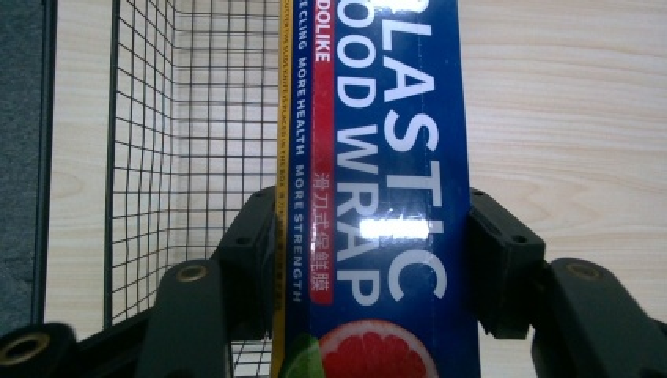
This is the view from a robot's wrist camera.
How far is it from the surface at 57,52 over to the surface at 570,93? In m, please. Estimated: 0.384 metres.
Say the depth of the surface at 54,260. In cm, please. Maybe 24.3 centimetres.
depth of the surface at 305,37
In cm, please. Somewhere near 8.9 centimetres.
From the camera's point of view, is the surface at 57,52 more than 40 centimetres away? No.
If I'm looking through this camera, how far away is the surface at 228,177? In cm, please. It's roughly 25.0 centimetres from the lens.
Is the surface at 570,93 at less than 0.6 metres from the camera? Yes.
